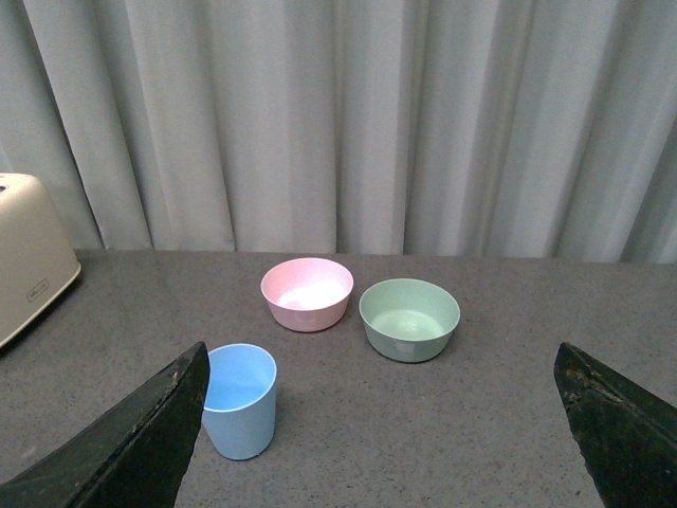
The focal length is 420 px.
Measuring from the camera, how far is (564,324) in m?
0.550

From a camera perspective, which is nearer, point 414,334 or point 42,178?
point 414,334

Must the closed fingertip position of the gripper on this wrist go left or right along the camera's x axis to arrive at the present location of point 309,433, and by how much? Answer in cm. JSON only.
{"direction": "left", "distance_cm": 3.7}

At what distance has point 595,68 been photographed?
550 millimetres

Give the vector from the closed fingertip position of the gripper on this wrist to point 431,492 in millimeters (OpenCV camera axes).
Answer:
(71, 177, 257)

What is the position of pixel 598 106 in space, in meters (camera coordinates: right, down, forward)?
(0.376, -0.222, 0.606)

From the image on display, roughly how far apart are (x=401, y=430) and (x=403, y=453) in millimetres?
26

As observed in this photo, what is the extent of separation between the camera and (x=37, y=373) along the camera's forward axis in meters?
0.481

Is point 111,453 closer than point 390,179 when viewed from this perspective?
Yes

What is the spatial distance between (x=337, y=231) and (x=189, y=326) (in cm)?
29.4

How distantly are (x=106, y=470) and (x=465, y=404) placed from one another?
0.427m

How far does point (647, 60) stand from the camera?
564mm

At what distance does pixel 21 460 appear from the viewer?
387mm

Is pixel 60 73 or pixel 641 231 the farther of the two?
pixel 641 231

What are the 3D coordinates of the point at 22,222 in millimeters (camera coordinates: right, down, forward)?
(-399, -46, 526)

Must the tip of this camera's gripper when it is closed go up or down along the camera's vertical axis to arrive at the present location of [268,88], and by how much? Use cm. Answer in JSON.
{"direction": "up", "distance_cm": 25.6}

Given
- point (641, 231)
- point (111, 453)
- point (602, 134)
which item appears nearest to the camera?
point (111, 453)

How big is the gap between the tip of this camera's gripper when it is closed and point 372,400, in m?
0.365

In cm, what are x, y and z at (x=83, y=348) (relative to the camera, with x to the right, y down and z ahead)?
(-31.5, 11.0, 51.4)

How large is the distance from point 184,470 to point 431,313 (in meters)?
0.479

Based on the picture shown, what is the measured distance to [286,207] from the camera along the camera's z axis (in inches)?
26.52

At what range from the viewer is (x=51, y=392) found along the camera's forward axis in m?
0.456

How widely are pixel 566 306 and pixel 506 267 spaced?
0.117 metres

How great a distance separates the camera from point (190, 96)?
1.884 ft

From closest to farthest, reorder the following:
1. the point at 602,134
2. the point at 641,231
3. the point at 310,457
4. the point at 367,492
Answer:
the point at 367,492 → the point at 310,457 → the point at 602,134 → the point at 641,231

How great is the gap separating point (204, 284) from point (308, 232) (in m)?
0.183

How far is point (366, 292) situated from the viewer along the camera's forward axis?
21.00 inches
